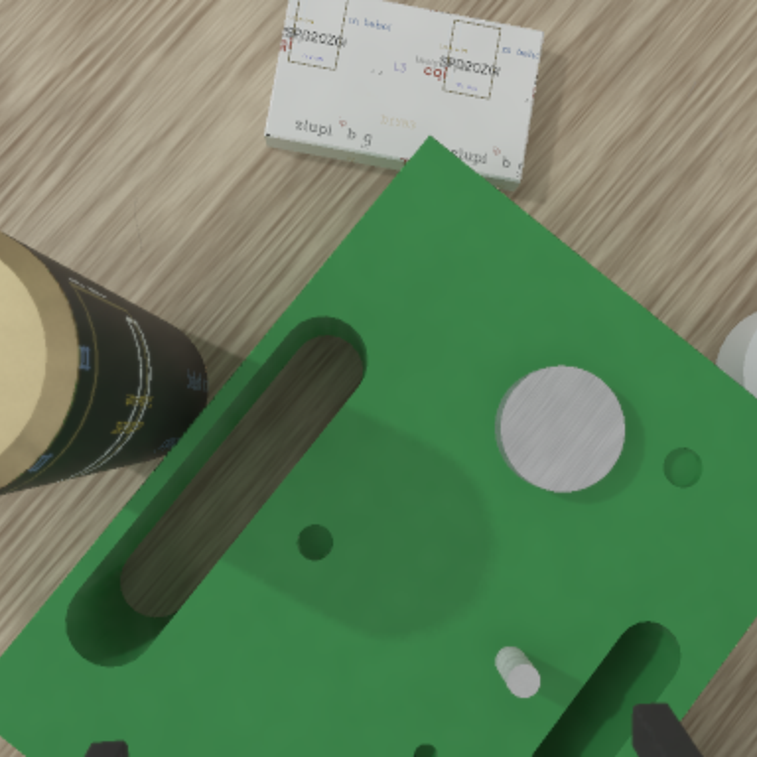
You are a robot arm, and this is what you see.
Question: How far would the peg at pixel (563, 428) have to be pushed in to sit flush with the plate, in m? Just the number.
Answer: 0.008

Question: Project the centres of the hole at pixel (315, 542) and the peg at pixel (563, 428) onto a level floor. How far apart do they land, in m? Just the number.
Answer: 0.079

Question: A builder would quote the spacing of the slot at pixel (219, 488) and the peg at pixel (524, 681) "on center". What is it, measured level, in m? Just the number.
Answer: 0.100

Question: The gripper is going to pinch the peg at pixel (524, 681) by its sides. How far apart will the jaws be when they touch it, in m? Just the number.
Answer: 0.009

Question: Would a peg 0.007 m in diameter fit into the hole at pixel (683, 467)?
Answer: yes

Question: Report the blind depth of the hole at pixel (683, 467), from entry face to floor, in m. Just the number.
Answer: 0.003

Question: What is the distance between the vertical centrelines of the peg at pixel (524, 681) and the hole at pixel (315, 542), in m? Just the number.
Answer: 0.068

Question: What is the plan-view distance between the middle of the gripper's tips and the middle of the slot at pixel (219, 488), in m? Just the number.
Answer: 0.055

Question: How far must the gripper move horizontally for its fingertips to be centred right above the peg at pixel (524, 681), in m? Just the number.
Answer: 0.046

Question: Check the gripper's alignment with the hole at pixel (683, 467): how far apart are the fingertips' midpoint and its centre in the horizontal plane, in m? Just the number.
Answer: 0.104

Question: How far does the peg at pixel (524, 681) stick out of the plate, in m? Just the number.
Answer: 0.015

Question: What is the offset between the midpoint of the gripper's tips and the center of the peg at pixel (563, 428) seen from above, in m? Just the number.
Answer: 0.077

